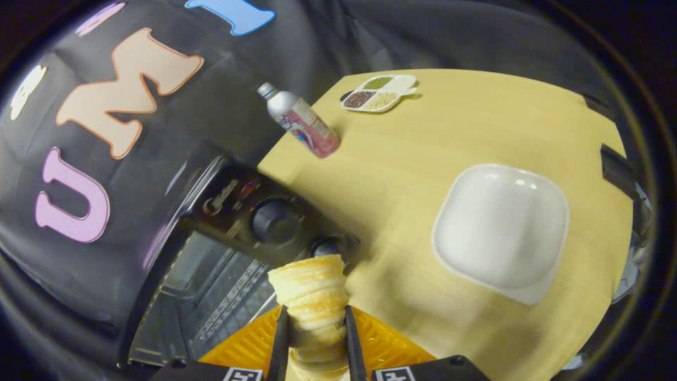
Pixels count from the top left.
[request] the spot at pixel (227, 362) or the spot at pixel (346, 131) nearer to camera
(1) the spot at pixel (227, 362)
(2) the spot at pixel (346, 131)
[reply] (1)
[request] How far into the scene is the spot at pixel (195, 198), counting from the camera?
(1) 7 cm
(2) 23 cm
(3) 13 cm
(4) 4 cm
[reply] (3)
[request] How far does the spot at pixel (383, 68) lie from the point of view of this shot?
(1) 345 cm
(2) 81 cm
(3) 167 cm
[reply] (2)
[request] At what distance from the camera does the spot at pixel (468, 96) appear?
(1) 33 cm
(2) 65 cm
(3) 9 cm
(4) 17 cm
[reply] (1)
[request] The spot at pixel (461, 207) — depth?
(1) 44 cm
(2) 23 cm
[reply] (2)
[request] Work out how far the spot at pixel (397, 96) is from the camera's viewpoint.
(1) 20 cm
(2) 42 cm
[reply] (2)
